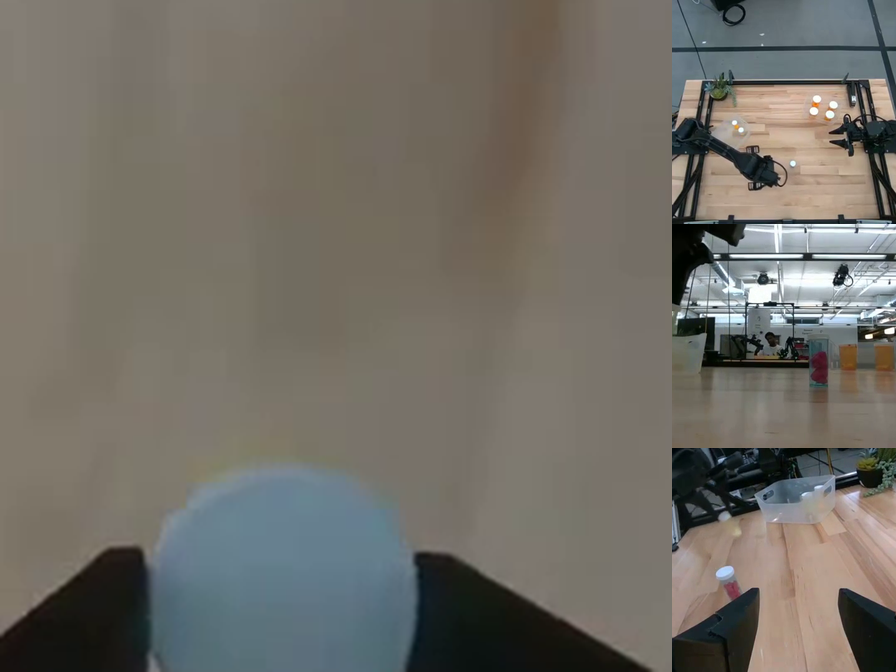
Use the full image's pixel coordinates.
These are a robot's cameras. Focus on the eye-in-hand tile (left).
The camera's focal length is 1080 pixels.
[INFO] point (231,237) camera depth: 7 inches
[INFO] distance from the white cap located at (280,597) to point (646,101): 4 inches
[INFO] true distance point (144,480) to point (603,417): 3 inches
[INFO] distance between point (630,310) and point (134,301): 3 inches
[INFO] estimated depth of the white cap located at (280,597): 4 inches
